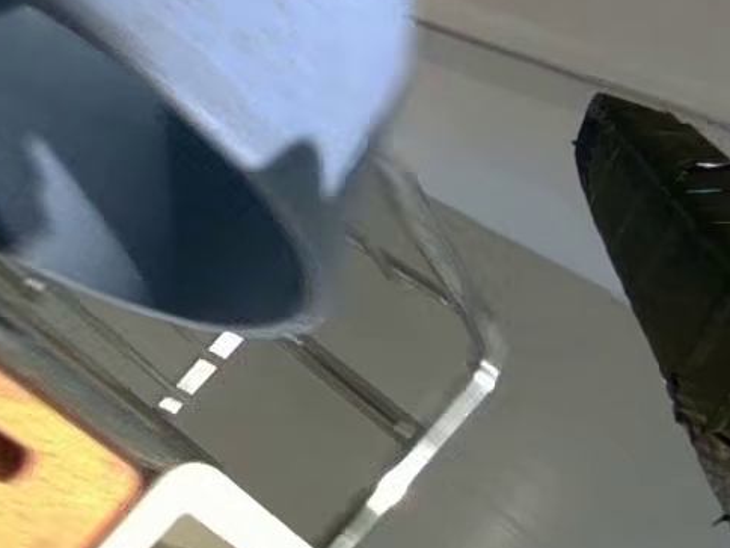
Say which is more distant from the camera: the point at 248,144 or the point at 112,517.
The point at 112,517.
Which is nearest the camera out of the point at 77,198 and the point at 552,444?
The point at 77,198 sits closer.
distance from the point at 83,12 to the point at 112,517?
Roughly 13.1 centimetres in a straight line.
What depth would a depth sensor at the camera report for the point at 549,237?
It's about 30.9 centimetres away.
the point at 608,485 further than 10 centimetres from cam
Yes
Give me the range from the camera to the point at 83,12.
It's roughly 8.0 centimetres from the lens.
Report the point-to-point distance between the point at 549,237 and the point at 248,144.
Around 22.4 centimetres, point to point.
